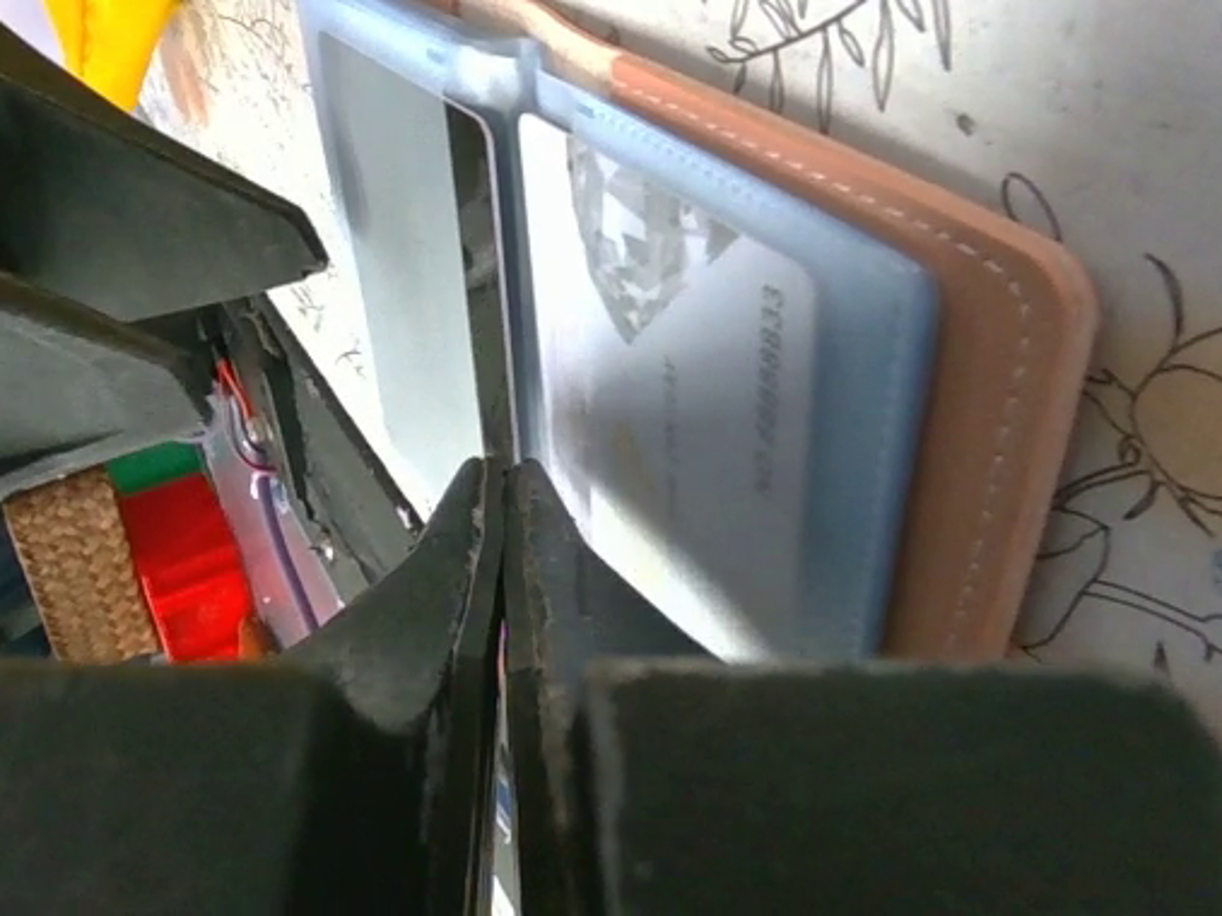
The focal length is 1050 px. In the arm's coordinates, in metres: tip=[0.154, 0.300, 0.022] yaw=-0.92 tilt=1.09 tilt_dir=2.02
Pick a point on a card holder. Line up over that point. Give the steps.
Card holder: at (1015, 283)
Going straight down, the gripper lands at: (612, 434)
Error right in the picture ≈ 0.055 m
Error up in the picture ≈ 0.065 m
Picture right, in the arm's axes = (cos(yaw), sin(yaw)) = (cos(-0.92), sin(-0.92)) = (0.606, -0.796)
Picture up, in the arm's axes = (-sin(yaw), cos(yaw)) = (0.796, 0.606)
Move = error right × picture right + error up × picture up = 0.055 × (0.606, -0.796) + 0.065 × (0.796, 0.606) = (0.085, -0.004) m
New position = tip + move = (0.154, 0.300) + (0.085, -0.004) = (0.239, 0.296) m
Length of the move = √(0.085² + (-0.004)²) = 0.085 m
Lined up before the move (within 0.02 m)? 0.085 ≥ 0.02, so no
